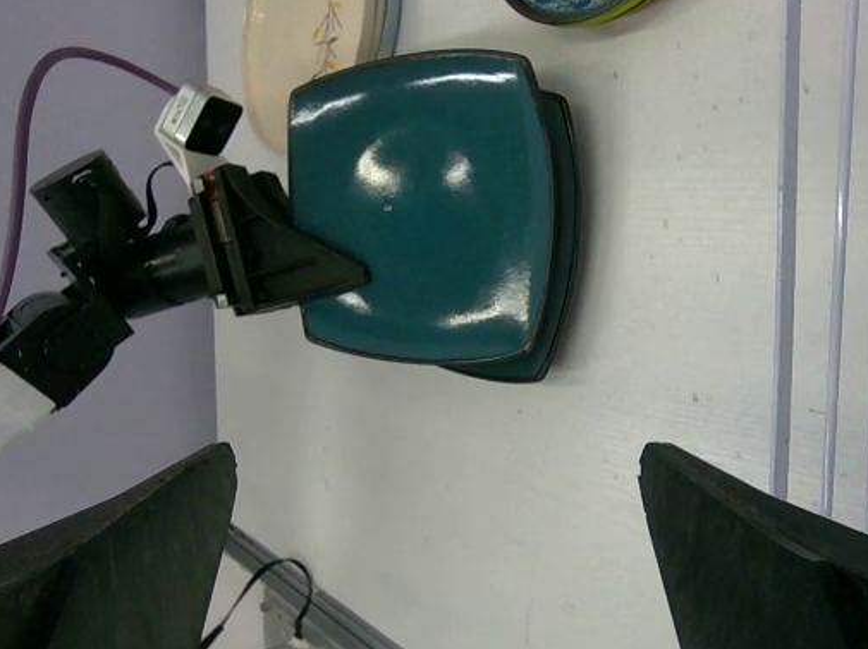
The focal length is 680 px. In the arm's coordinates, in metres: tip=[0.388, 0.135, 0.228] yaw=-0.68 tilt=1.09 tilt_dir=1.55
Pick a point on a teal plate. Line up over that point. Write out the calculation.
Teal plate: pixel (531, 366)
Where the gripper would land: (840, 382)
Gap right in the picture ≈ -0.166 m
Gap up in the picture ≈ -0.001 m
Picture right, in the arm's axes = (cos(yaw), sin(yaw)) = (cos(-0.68), sin(-0.68)) = (0.778, -0.629)
Picture up, in the arm's axes = (-sin(yaw), cos(yaw)) = (0.629, 0.778)
Move = gap right × picture right + gap up × picture up = -0.166 × (0.778, -0.629) + (-0.001) × (0.629, 0.778) = (-0.130, 0.104) m
Goal = tip + move = (0.388, 0.135) + (-0.130, 0.104) = (0.258, 0.239) m
Distance to move = √((-0.130)² + 0.104²) = 0.166 m
Lined up before moving (within 0.02 m)? 0.166 ≥ 0.02, so no
